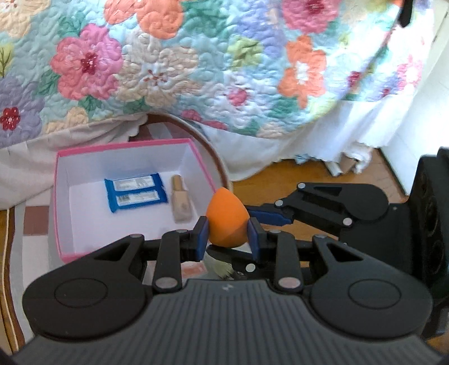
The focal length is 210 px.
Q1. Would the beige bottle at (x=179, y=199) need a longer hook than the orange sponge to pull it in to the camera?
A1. yes

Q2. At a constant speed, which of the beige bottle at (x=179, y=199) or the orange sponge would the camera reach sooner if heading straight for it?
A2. the orange sponge

